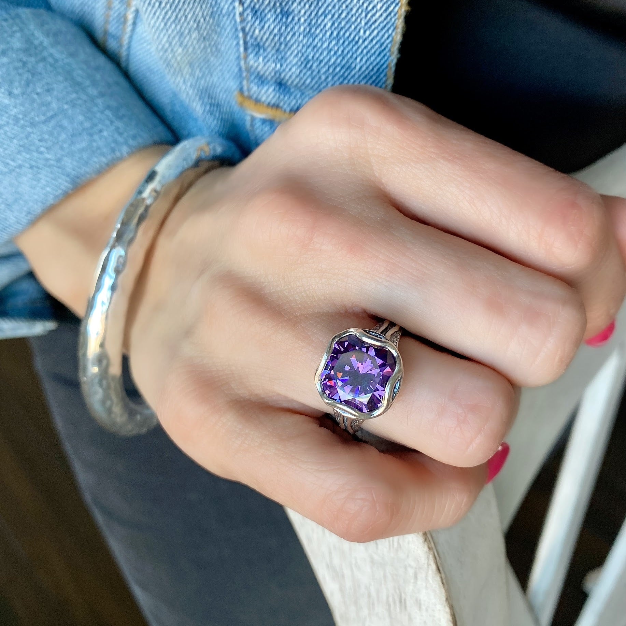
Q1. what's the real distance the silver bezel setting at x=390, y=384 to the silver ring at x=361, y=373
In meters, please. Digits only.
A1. 0.006

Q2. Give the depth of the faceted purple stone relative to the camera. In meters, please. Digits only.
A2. 0.142

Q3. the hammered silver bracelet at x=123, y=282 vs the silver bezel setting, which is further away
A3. hammered silver bracelet

